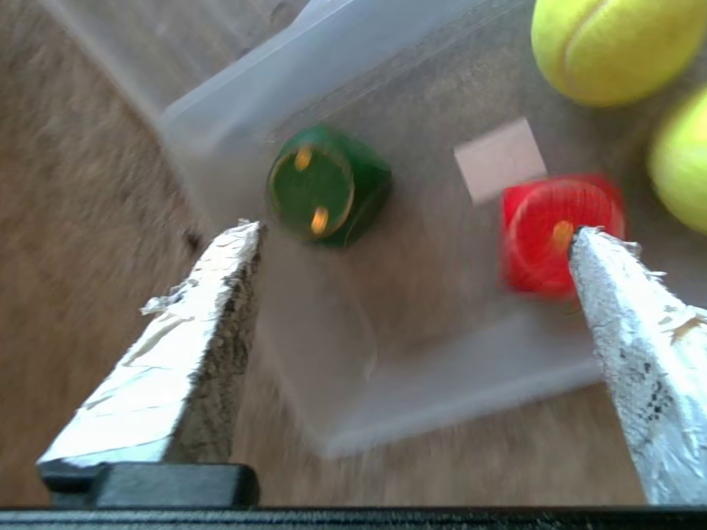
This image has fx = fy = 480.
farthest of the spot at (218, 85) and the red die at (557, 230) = The spot at (218, 85)
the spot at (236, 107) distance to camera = 31.1 centimetres
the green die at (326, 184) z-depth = 24.2 centimetres
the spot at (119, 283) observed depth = 36.9 centimetres
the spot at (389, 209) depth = 28.7 centimetres
